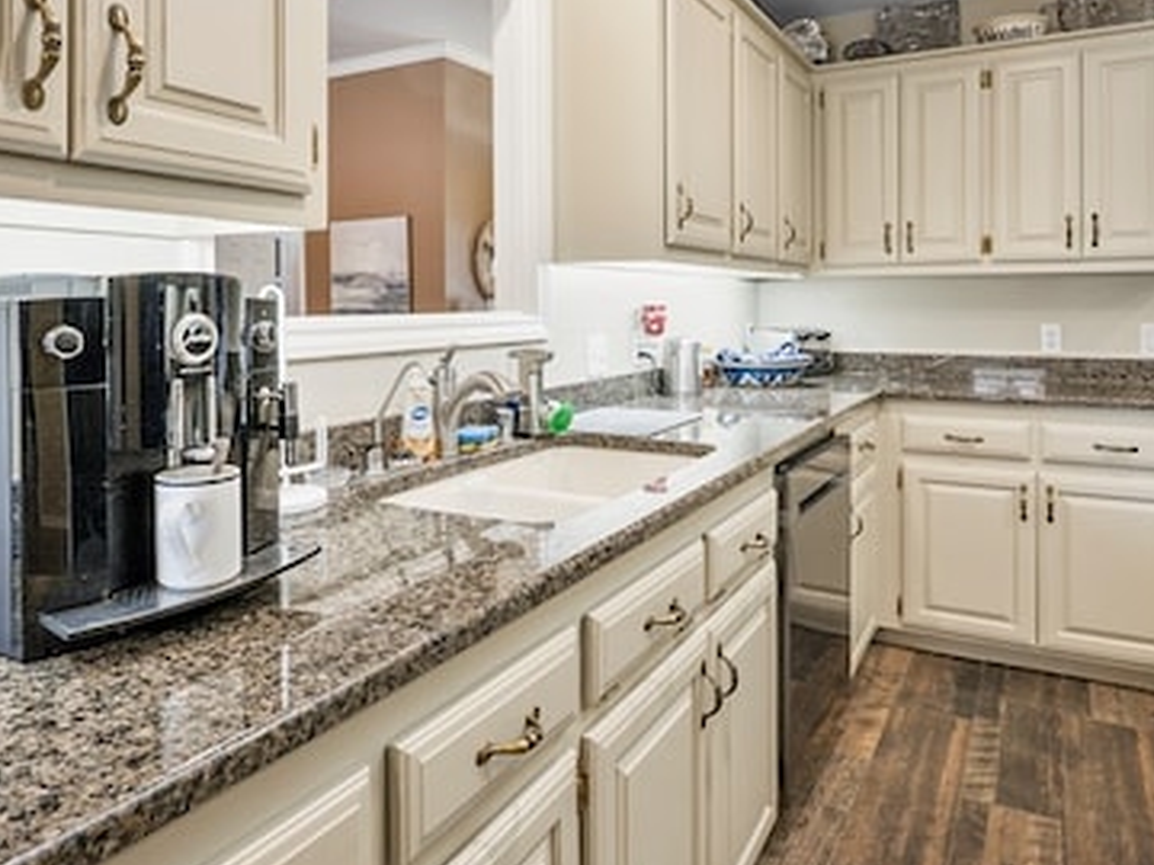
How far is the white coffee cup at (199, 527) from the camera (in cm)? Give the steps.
Edges: (199, 463), (199, 591)
Actual size: about 13.0 cm
Size in the image = 591 - 463 = 128 px
Focal length: about 870 px
Depth = focal length * actual size / size in the image = 870 * 13.0 / 128 = 88.4 cm
